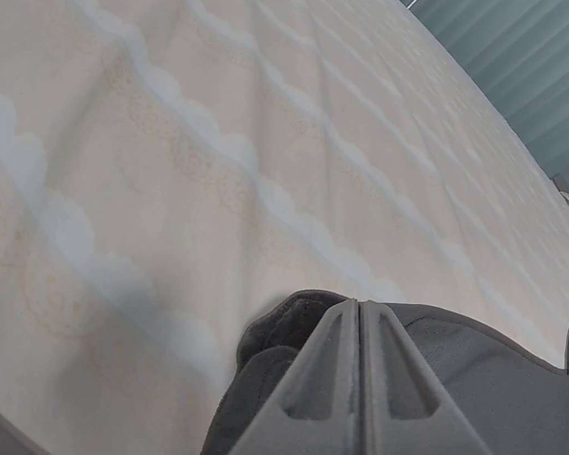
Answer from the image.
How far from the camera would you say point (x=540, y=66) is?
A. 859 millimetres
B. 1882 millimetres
A
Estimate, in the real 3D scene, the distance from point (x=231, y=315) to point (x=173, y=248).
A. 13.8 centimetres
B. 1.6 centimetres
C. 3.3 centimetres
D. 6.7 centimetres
C
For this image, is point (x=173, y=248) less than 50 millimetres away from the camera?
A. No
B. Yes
A
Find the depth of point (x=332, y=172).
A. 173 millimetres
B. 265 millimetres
A
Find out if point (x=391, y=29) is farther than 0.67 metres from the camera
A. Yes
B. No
B
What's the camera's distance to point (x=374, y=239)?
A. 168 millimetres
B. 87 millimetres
A
